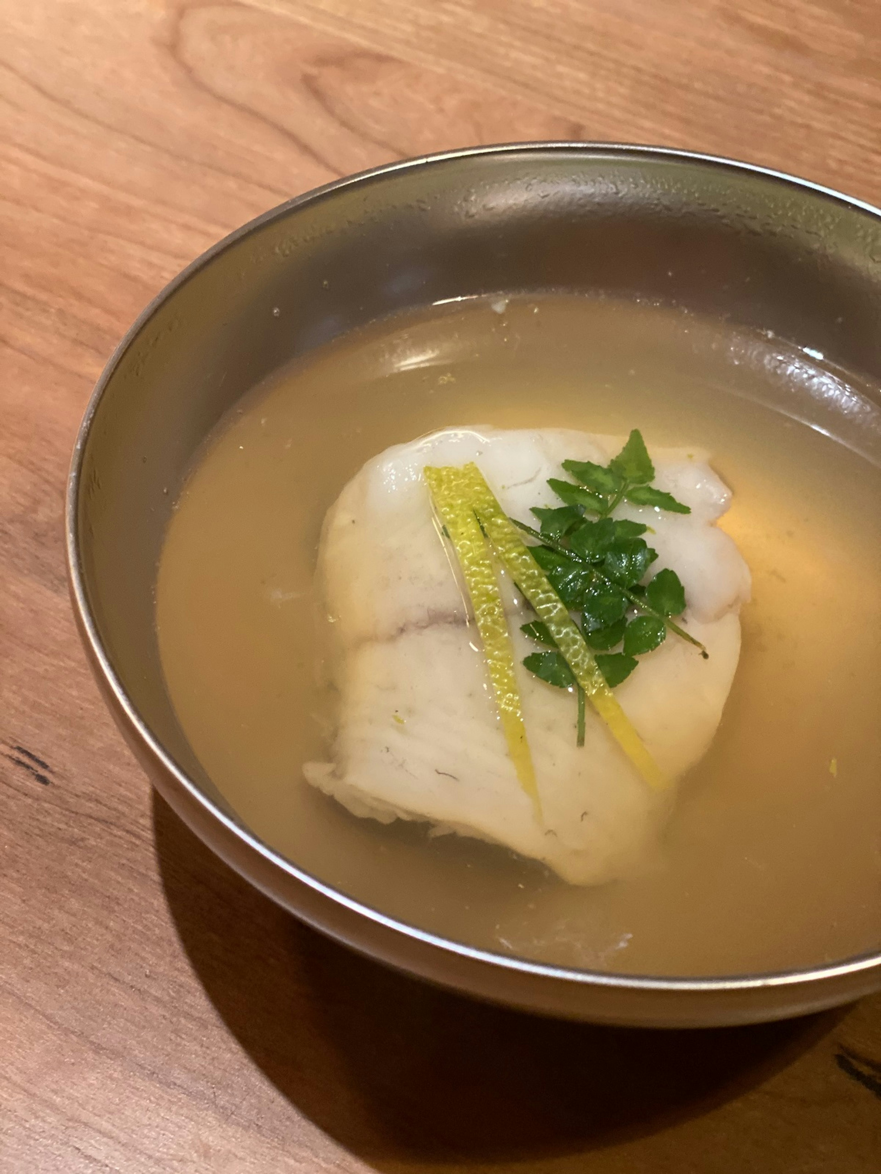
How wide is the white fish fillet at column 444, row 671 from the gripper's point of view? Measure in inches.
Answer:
About 2.3 in.
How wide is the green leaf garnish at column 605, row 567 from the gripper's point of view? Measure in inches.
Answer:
About 1.1 in.
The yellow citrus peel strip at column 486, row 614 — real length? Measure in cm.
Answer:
About 4.7 cm.
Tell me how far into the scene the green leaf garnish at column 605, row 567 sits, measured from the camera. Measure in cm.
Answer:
About 19.1 cm.
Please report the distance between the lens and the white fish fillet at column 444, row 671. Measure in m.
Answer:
About 0.192 m.
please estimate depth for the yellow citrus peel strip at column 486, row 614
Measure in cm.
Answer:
About 18.9 cm.
